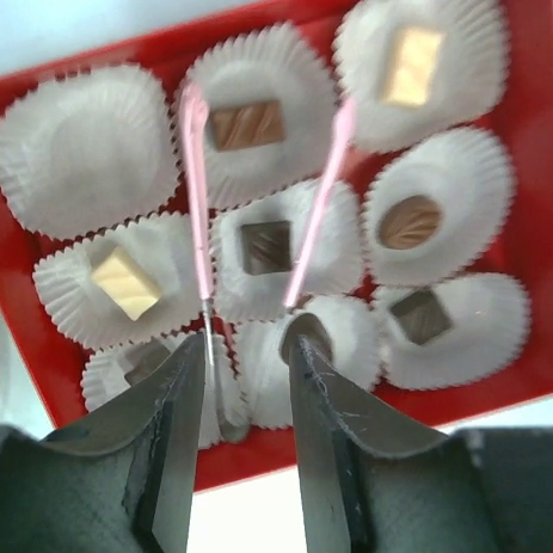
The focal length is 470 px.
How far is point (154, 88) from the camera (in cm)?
21.2
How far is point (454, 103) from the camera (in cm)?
22.6
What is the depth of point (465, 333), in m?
0.264
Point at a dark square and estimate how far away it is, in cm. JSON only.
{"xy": [421, 315], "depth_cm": 25.6}
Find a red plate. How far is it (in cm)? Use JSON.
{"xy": [532, 251], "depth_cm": 23.0}
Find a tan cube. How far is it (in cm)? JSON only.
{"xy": [118, 275], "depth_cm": 23.7}
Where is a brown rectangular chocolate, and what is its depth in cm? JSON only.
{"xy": [253, 124], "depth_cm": 22.2}
